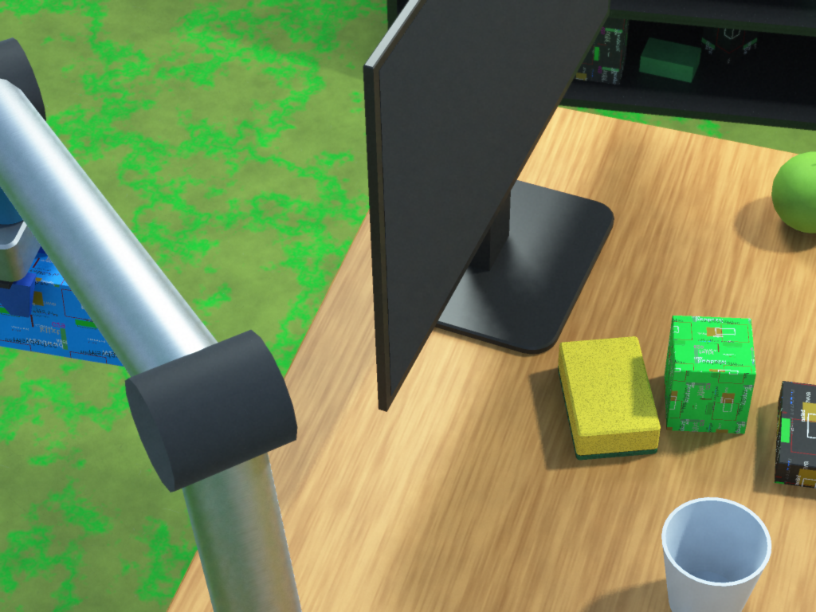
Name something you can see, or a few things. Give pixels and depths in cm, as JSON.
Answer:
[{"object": "monitor", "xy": [461, 170], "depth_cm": 148.2}, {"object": "cup", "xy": [713, 555], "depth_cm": 145.3}]

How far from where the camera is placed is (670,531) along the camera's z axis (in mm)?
1411

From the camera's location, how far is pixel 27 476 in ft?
7.784

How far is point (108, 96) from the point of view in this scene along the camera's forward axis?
293.3cm

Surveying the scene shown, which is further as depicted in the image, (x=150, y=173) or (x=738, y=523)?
(x=150, y=173)

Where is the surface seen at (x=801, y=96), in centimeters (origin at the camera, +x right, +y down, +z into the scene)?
(65.1, -34.8, 287.8)

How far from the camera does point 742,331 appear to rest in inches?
60.96

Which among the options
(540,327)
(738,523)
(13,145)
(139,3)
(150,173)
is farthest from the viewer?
(139,3)

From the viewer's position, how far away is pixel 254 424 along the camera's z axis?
1.030 metres

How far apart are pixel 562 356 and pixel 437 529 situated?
20.8 centimetres

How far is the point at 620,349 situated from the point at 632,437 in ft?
0.320

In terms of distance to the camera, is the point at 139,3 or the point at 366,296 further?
the point at 139,3

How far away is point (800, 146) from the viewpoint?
110.86 inches

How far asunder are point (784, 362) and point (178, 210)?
1.330 m

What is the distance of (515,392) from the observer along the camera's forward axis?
1.612 metres

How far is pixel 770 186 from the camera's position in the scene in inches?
70.93

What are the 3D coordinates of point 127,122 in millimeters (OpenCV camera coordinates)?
(-465, -305, 2886)

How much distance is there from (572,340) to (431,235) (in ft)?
0.867
